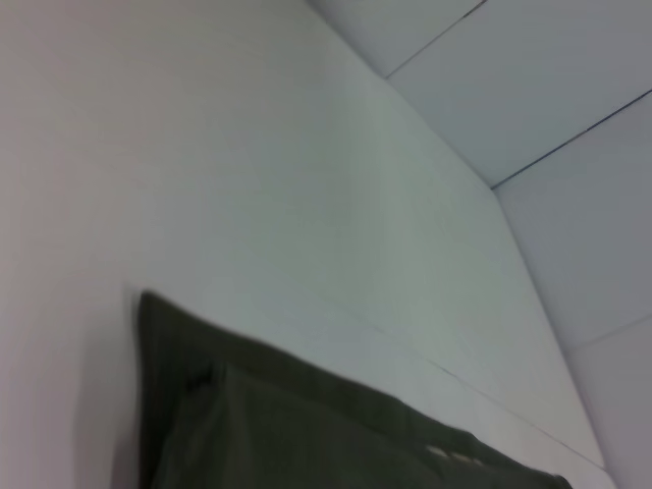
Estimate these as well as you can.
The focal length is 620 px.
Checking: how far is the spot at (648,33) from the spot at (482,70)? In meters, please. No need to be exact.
Roughly 0.27 m
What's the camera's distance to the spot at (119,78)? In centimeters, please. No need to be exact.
Roughly 43 cm
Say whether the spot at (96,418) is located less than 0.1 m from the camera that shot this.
No
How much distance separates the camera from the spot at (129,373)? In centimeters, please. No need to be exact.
Roughly 31 cm
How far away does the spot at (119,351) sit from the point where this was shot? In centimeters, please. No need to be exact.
Roughly 31 cm
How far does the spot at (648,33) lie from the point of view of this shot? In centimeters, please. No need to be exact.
Roughly 101 cm
